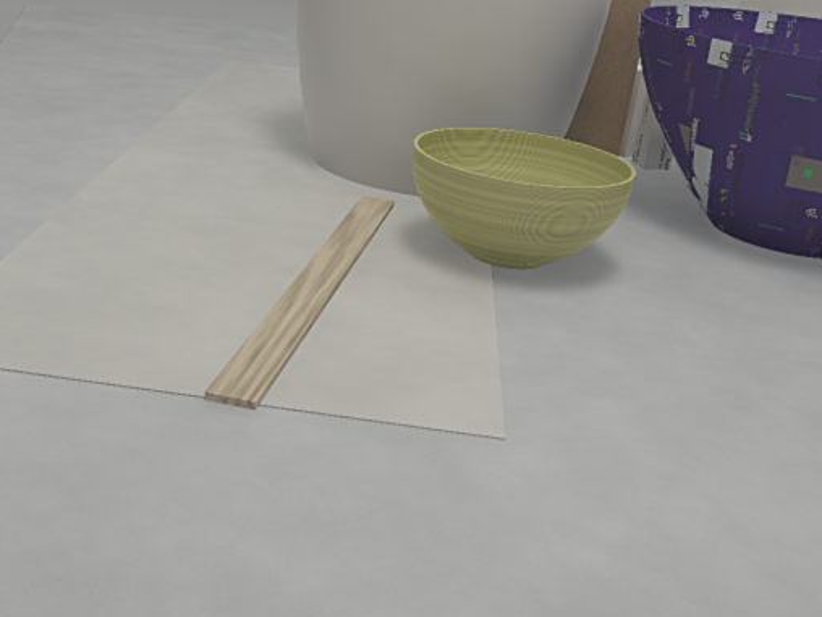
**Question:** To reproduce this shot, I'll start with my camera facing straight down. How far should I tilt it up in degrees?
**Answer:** 69 degrees

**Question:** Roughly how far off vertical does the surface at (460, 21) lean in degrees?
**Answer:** 5 degrees

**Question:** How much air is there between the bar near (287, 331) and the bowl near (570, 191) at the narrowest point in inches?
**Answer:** 1.3 inches

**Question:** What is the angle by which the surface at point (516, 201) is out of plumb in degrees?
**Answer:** 7 degrees

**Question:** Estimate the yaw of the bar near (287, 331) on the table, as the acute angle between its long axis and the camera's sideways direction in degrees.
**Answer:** 81 degrees

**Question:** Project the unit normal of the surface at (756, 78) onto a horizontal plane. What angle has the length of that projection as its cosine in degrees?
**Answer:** 12 degrees

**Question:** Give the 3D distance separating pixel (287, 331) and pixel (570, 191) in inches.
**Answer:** 6.4 inches

